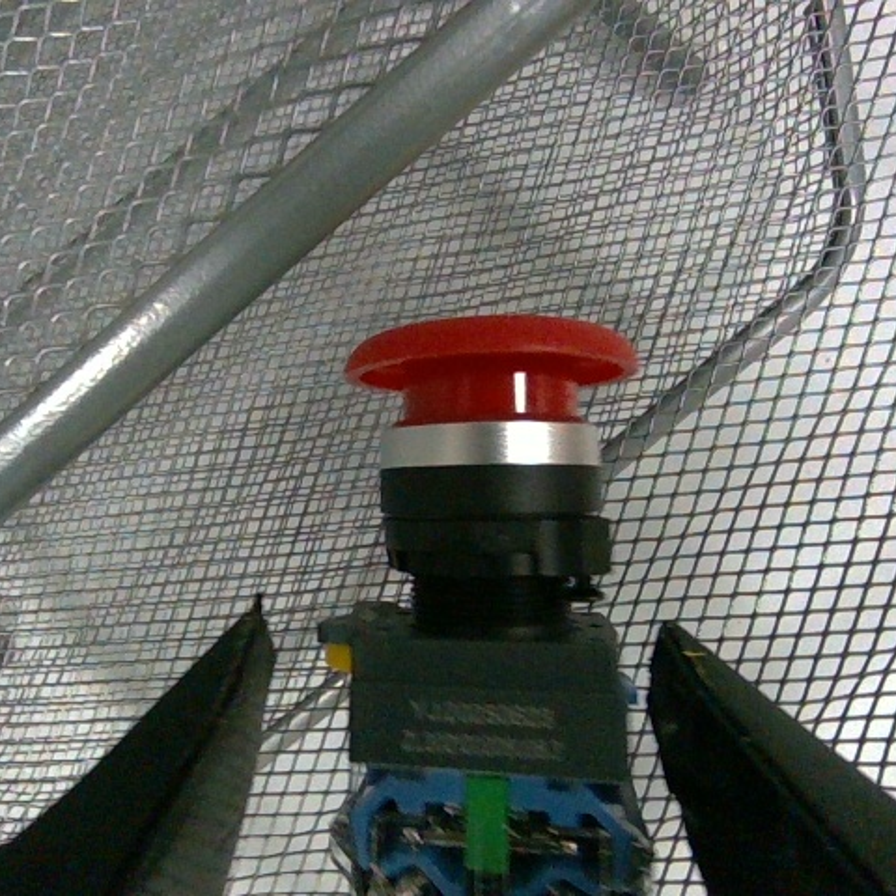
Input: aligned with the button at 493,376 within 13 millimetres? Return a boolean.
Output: False
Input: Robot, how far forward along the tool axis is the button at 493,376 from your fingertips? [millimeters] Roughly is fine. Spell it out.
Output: Nine millimetres
